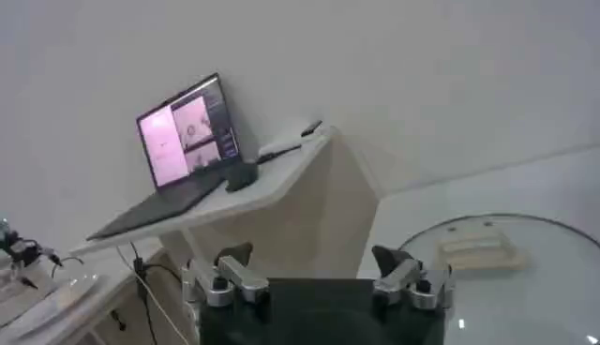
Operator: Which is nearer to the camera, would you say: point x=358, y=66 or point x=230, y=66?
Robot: Point x=358, y=66.
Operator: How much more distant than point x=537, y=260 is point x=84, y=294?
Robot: 28.8 in.
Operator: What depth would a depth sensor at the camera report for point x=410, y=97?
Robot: 27.2 in.
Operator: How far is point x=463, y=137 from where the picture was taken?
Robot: 26.6 in.
